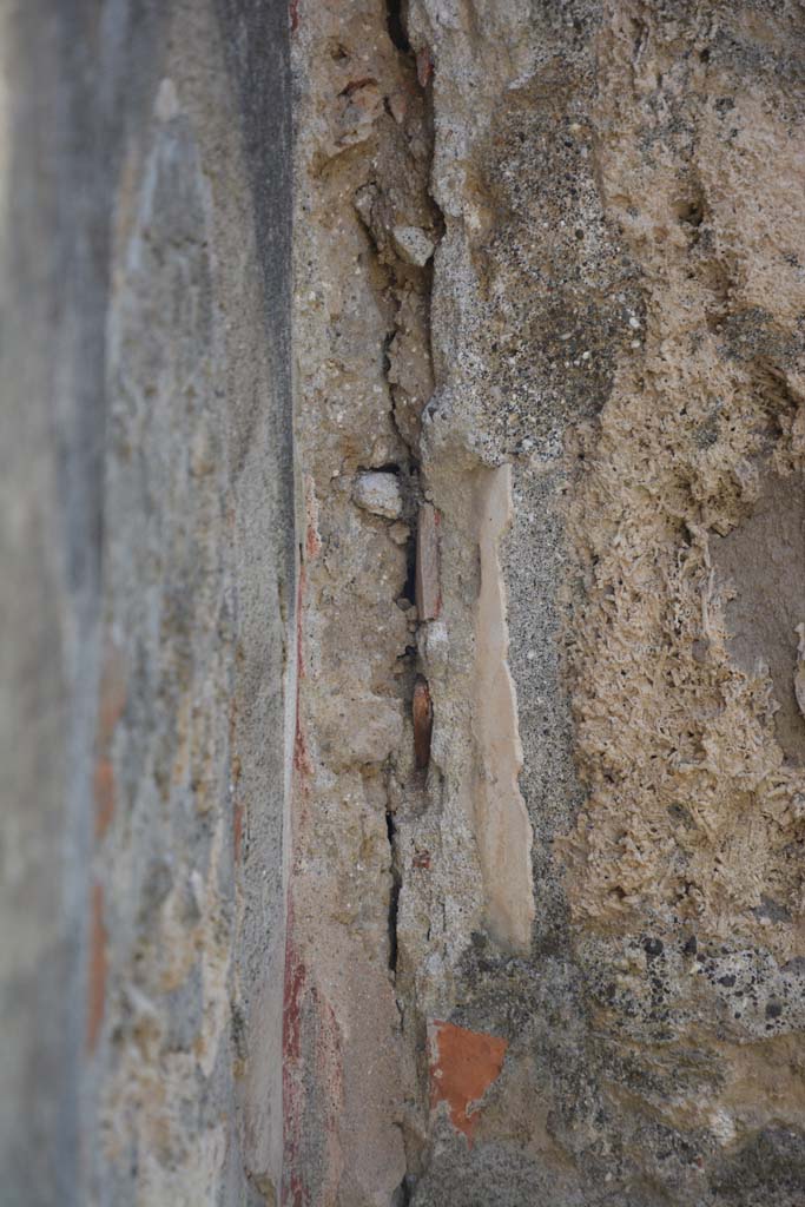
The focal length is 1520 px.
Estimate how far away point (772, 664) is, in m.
0.612
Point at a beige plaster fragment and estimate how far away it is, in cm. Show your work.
Pixel: (500, 737)
Opposite edges: (489, 472), (507, 947)
Size in pixels = √((507 - 489)² + (947 - 472)²) = 475 px
Physical size ≈ 19.8 cm
Depth = focal length · physical size / size in pixels = 1520 · 19.8 / 475 = 63.4 cm
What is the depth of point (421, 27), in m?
0.622
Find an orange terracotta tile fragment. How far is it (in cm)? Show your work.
Pixel: (463, 1070)
Opposite edges: (464, 1027), (469, 1142)
Size in pixels = √((469 - 464)² + (1142 - 1027)²) = 115 px
Physical size ≈ 4.9 cm
Depth = focal length · physical size / size in pixels = 1520 · 4.9 / 115 = 64.8 cm
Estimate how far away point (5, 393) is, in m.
0.410
